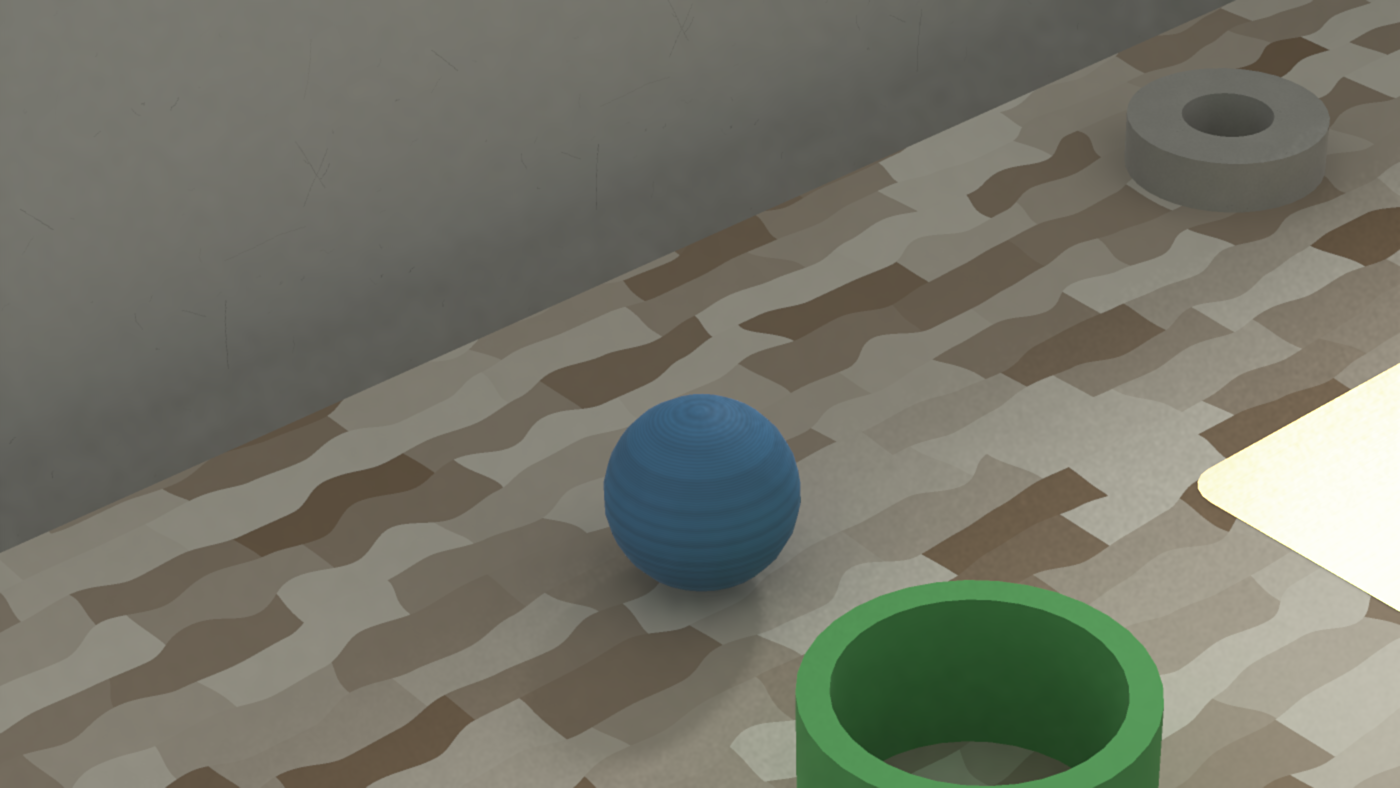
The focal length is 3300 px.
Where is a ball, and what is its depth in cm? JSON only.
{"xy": [702, 492], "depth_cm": 91.9}
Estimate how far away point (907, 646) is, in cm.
87.3
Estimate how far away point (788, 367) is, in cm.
105.5
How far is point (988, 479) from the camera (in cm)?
100.0
